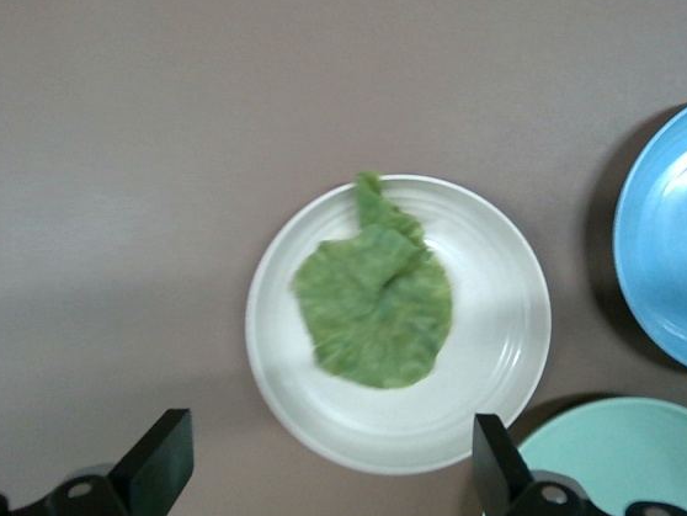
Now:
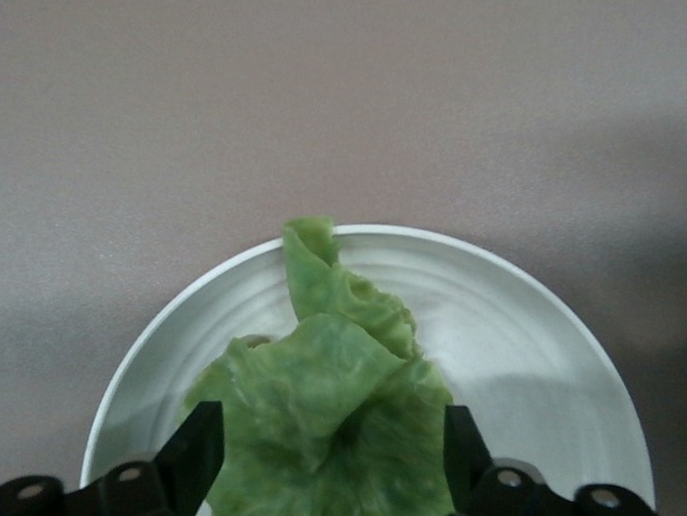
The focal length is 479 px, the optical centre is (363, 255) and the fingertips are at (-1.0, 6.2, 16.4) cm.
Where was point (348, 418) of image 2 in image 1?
[389, 281]
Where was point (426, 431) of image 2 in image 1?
[431, 288]
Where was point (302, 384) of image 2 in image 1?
[363, 262]
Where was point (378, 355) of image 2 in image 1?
[405, 245]
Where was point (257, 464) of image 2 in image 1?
[337, 309]
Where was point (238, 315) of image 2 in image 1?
[323, 228]
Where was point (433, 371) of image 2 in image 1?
[434, 256]
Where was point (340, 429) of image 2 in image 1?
[384, 287]
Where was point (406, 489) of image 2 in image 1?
[421, 322]
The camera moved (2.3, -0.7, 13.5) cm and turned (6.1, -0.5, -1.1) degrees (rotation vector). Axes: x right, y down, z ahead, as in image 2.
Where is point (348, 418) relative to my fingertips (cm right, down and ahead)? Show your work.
In image 1: (389, 281)
Lens distortion: small
Corrected for the turn = (389, 281) rotated by (-6.1, 0.5, 1.1) degrees = (393, 333)
Disparity in y = 333 - 418 = -85 px
Pixels from centre = 333 - 255 = 78 px
Depth = (focal length · move down - pixels from centre · move ahead) / disparity = (479 · (-0.7) - 78 · 13.5) / (-85) = (-335.3 - 1053) / (-85) = -1388.3 / (-85) = 16.3 cm
Right of the camera = (x - centre x) · depth / focal length = (348 - 363) · 16.3 / 479 = -0.5 cm
Down from the camera = (y - centre y) · depth / focal length = (418 - 255) · 16.3 / 479 = 5.5 cm
Offset = (right, down, depth) - fingertips = (-0.5, 5.5, 16.3) - (-1.0, 6.2, 16.4) = (0.5, -0.7, -0.1) cm
Would the fingertips close on that exact spot? yes
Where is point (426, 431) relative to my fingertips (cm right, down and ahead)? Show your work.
In image 1: (431, 288)
Lens distortion: small
Corrected for the turn = (431, 288) rotated by (-6.1, 0.5, 1.1) degrees = (435, 341)
Disparity in y = 341 - 431 = -90 px
Pixels from centre = 341 - 255 = 86 px
Depth = (focal length · move down - pixels from centre · move ahead) / disparity = (479 · (-0.7) - 86 · 13.5) / (-90) = (-335.3 - 1161) / (-90) = -1496.3 / (-90) = 16.6 cm
Right of the camera = (x - centre x) · depth / focal length = (426 - 363) · 16.6 / 479 = 2.2 cm
Down from the camera = (y - centre y) · depth / focal length = (431 - 255) · 16.6 / 479 = 6.1 cm
Offset = (right, down, depth) - fingertips = (2.2, 6.1, 16.6) - (-1.0, 6.2, 16.4) = (3.2, -0.1, 0.2) cm
Would the fingertips close on that exact spot? maybe
